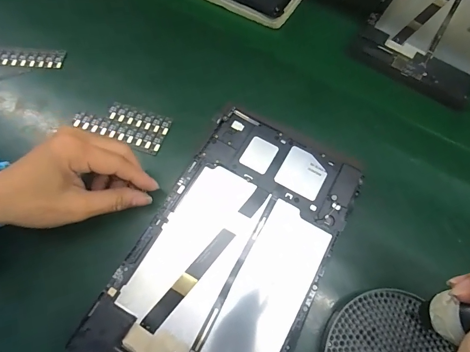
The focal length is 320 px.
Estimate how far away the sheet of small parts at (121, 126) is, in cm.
33.5
